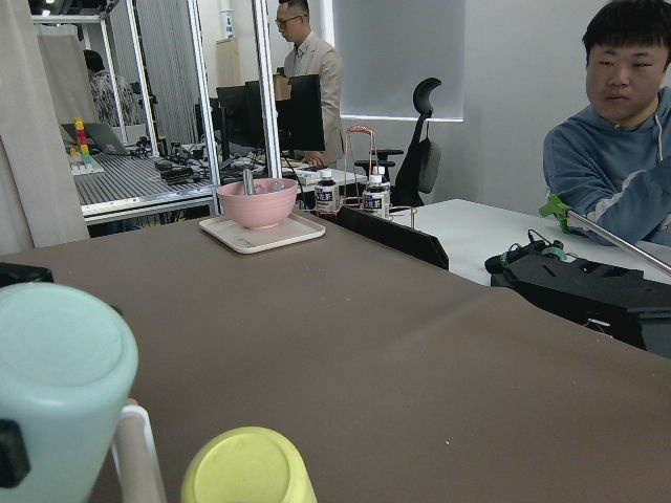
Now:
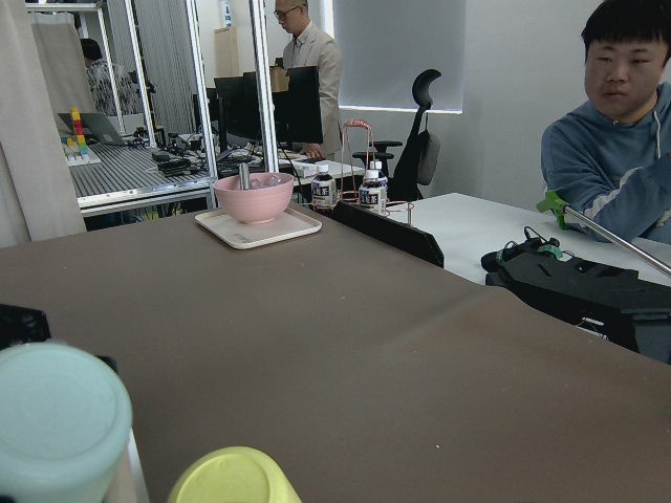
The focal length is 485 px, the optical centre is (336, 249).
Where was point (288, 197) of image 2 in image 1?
[292, 202]
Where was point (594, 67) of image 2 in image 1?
[596, 71]
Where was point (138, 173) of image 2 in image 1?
[142, 182]
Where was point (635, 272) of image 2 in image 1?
[640, 272]
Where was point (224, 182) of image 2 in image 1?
[228, 188]
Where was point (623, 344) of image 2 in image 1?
[630, 342]
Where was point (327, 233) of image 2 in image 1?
[331, 237]
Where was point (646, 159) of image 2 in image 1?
[648, 163]
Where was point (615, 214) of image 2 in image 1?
[619, 217]
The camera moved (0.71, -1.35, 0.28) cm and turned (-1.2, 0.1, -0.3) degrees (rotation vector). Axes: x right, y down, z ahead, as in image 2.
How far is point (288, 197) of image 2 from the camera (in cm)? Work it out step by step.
Same point in image 1: (292, 202)
Lens distortion: small
With the camera's turn undone = (292, 202) rotated by (1.2, -0.1, 0.3) degrees = (291, 191)
Shift in y = 191 − 197 = -6 px, too small to triangulate
Depth ≈ 118.7 cm
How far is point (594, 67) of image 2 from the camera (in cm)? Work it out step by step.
Same point in image 1: (596, 71)
Lens distortion: small
With the camera's turn undone = (596, 71) rotated by (1.2, -0.1, 0.3) degrees = (598, 61)
Shift in y = 61 − 67 = -6 px, too small to triangulate
Depth ≈ 108.7 cm
